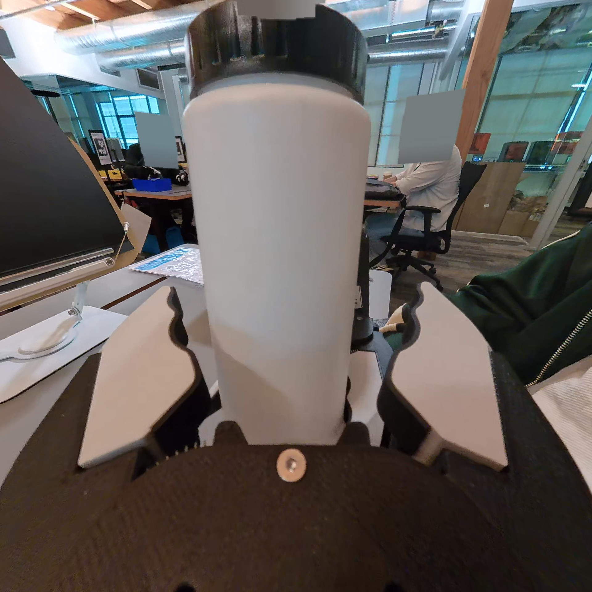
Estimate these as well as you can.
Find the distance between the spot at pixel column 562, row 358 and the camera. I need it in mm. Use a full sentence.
The spot at pixel column 562, row 358 is at a depth of 266 mm.
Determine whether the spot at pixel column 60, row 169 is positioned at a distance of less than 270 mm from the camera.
No.
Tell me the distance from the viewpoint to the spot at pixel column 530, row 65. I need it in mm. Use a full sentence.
From the lens, the spot at pixel column 530, row 65 is about 4239 mm away.
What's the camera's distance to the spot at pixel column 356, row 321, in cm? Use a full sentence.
The distance from the camera to the spot at pixel column 356, row 321 is 22.5 cm.
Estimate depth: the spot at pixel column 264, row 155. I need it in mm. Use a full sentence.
From where the picture was taken, the spot at pixel column 264, row 155 is about 75 mm away.
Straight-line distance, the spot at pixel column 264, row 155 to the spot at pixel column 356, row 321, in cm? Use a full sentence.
The actual distance between the spot at pixel column 264, row 155 and the spot at pixel column 356, row 321 is close to 17.6 cm.
